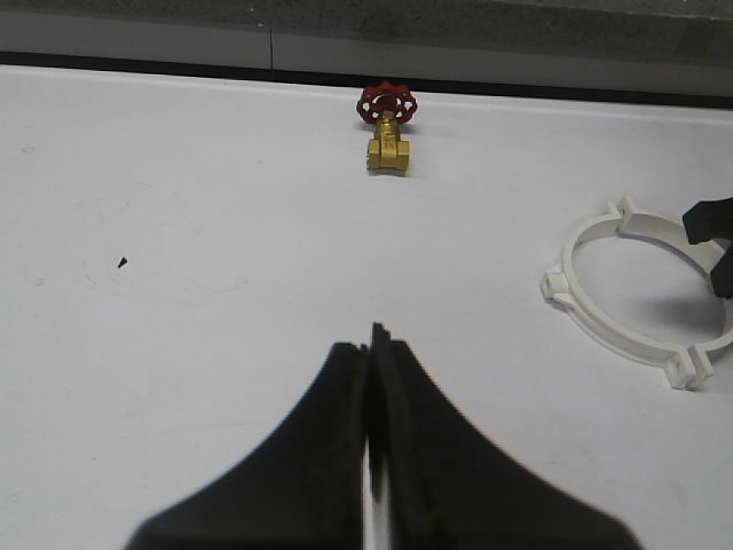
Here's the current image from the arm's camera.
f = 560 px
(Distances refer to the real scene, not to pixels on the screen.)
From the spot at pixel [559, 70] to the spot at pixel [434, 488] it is 53.8 centimetres.
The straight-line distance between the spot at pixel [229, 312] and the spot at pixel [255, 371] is 4.7 centimetres.
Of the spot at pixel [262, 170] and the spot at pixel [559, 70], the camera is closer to the spot at pixel [262, 170].
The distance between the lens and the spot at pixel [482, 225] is 43.8 centimetres.
